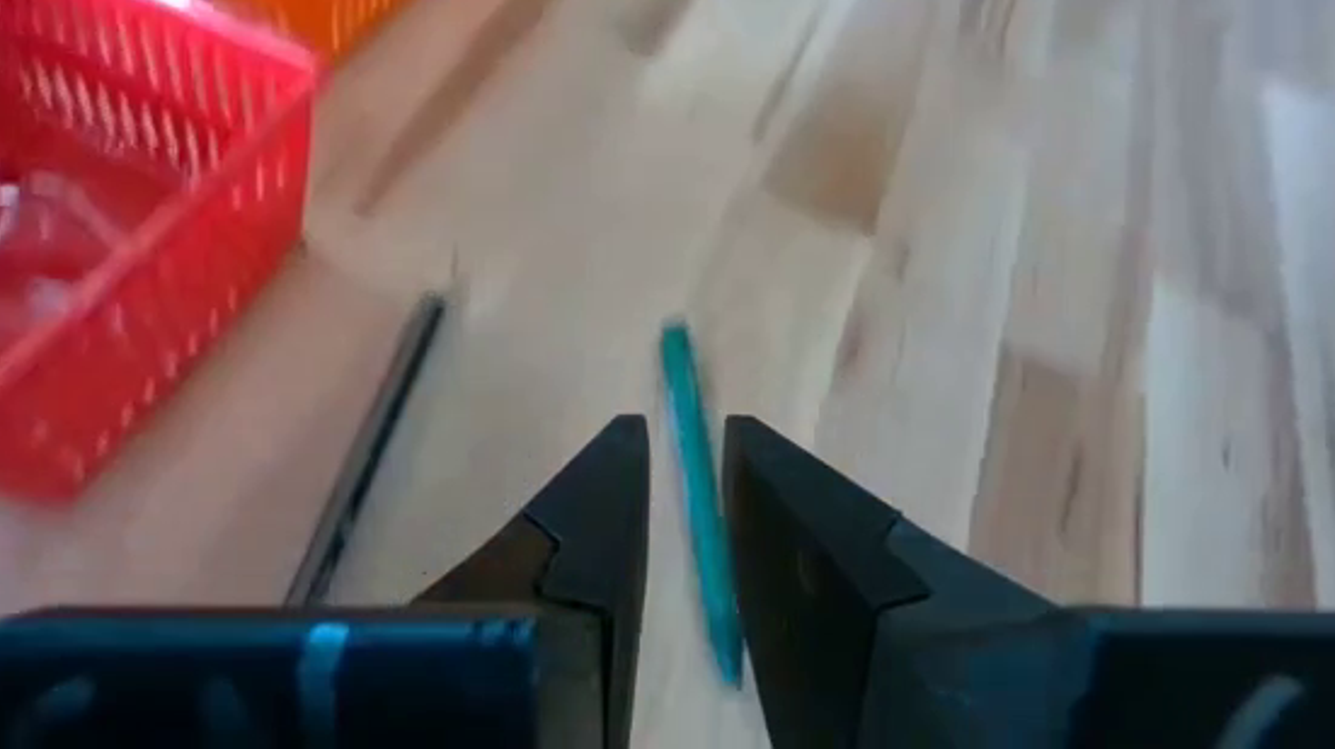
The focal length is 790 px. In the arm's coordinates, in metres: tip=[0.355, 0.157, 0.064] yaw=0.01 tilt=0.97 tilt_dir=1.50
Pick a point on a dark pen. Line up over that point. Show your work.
Dark pen: pixel (369, 471)
Spot straight below the gripper: (631, 609)
Gap right in the image ≈ -0.061 m
Gap up in the image ≈ 0.029 m
Image right, in the arm's axes = (cos(yaw), sin(yaw)) = (cos(0.01), sin(0.01)) = (1.000, 0.010)
Image up, in the arm's axes = (-sin(yaw), cos(yaw)) = (-0.010, 1.000)
Move = gap right × image right + gap up × image up = -0.061 × (1.000, 0.010) + 0.029 × (-0.010, 1.000) = (-0.061, 0.028) m
New position = tip + move = (0.355, 0.157) + (-0.061, 0.028) = (0.294, 0.185) m
Distance to move = √((-0.061)² + 0.028²) = 0.067 m
Lined up already (within 0.02 m)? 0.067 ≥ 0.02, so no
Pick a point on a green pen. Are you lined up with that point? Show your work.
Green pen: pixel (691, 493)
Spot straight below the gripper: (631, 609)
Gap right in the image ≈ 0.014 m
Gap up in the image ≈ 0.027 m
Image right, in the arm's axes = (cos(yaw), sin(yaw)) = (cos(0.01), sin(0.01)) = (1.000, 0.010)
Image up, in the arm's axes = (-sin(yaw), cos(yaw)) = (-0.010, 1.000)
Move = gap right × image right + gap up × image up = 0.014 × (1.000, 0.010) + 0.027 × (-0.010, 1.000) = (0.014, 0.027) m
New position = tip + move = (0.355, 0.157) + (0.014, 0.027) = (0.369, 0.184) m
Distance to move = √(0.014² + 0.027²) = 0.030 m
Lined up (within 0.02 m)? 0.030 ≥ 0.02, so no
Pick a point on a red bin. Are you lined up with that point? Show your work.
Red bin: pixel (64, 241)
Spot straight below the gripper: (631, 609)
Gap right in the image ≈ -0.146 m
Gap up in the image ≈ 0.083 m
Image right, in the arm's axes = (cos(yaw), sin(yaw)) = (cos(0.01), sin(0.01)) = (1.000, 0.010)
Image up, in the arm's axes = (-sin(yaw), cos(yaw)) = (-0.010, 1.000)
Move = gap right × image right + gap up × image up = -0.146 × (1.000, 0.010) + 0.083 × (-0.010, 1.000) = (-0.147, 0.082) m
New position = tip + move = (0.355, 0.157) + (-0.147, 0.082) = (0.208, 0.239) m
Distance to move = √((-0.147)² + 0.082²) = 0.168 m
Lined up (within 0.02 m)? 0.168 ≥ 0.02, so no
